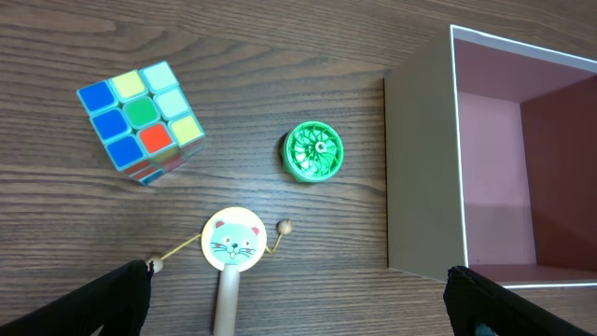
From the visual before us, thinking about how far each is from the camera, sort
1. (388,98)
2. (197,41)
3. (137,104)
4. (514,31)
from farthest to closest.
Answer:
(514,31) → (388,98) → (197,41) → (137,104)

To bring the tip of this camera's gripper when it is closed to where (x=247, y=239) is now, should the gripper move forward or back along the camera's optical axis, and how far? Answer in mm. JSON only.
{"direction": "forward", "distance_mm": 143}

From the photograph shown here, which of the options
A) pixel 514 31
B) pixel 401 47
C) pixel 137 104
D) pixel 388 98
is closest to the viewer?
pixel 137 104

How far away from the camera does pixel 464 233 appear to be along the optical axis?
19.8 cm

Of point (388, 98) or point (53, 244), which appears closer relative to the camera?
point (53, 244)

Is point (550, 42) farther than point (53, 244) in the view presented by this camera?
Yes

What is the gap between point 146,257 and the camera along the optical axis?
8.88 inches

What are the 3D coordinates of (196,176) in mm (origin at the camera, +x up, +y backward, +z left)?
(-6, -245, 84)

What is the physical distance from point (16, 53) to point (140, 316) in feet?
0.810

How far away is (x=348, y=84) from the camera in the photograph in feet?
0.989

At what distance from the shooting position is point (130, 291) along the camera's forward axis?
0.084 m

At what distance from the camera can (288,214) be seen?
0.262 m

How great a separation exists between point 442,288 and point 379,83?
214 mm

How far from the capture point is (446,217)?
21.3 centimetres

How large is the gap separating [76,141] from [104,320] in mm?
200

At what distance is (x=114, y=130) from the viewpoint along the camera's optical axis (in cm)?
18.1

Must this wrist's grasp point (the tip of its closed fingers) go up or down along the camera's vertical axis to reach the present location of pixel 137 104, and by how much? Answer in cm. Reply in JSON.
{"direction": "up", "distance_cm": 7.4}

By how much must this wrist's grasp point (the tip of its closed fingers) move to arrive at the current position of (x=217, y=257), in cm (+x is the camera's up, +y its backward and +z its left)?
(-3.3, -13.4, 6.1)

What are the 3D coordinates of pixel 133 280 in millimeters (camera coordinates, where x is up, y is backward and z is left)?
(-32, -86, 48)

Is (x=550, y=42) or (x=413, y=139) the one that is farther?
(x=550, y=42)

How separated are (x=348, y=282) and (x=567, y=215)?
0.776ft

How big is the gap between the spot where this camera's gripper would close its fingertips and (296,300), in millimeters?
174

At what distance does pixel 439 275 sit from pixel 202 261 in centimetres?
17.7

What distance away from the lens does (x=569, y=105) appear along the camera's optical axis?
310 millimetres

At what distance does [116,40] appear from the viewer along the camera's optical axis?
0.245 metres

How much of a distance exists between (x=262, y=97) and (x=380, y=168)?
13.1cm

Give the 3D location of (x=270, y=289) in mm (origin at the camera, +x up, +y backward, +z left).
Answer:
(-99, -247, 24)
